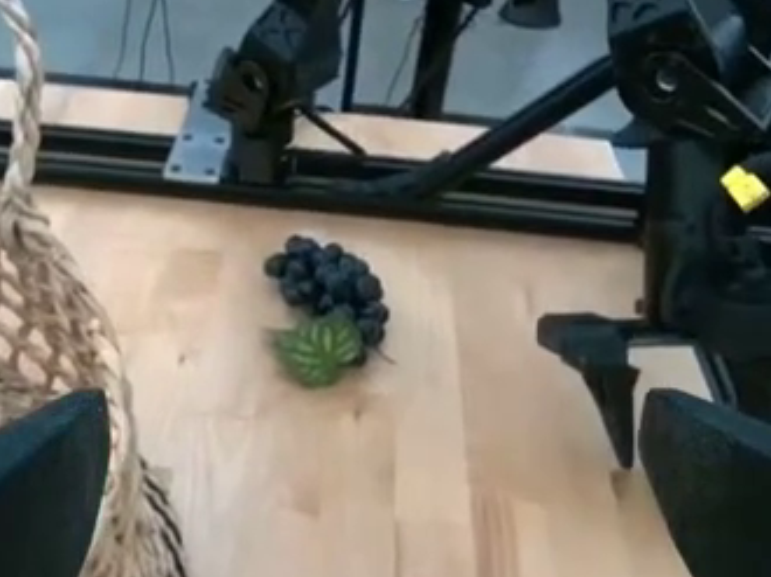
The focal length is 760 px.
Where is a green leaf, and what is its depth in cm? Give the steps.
Position in the image: (318, 346)
Opposite edges: (280, 362), (360, 342)
Span in the image = √((360 - 280)² + (362 - 342)²) = 82 px
Physical span ≈ 5.7 cm
Depth = focal length × physical span / span in the image = 760 × 5.7 / 82 = 52.8 cm
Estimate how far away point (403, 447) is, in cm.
49.7
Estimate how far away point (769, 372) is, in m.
0.448
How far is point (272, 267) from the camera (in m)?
0.587
